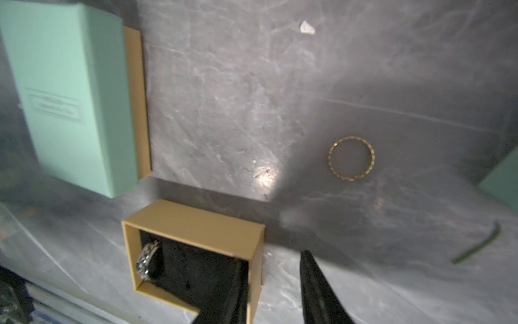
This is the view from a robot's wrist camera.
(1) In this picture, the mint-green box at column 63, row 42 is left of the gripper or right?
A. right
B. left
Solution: B.
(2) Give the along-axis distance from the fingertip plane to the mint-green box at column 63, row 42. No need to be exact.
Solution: 2 centimetres
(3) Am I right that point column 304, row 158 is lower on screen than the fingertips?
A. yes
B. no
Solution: B.
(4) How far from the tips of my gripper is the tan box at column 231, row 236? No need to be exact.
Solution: 2 centimetres
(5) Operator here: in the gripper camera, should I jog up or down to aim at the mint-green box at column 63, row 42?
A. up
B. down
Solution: A.
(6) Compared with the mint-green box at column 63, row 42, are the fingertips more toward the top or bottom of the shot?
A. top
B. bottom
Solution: B.
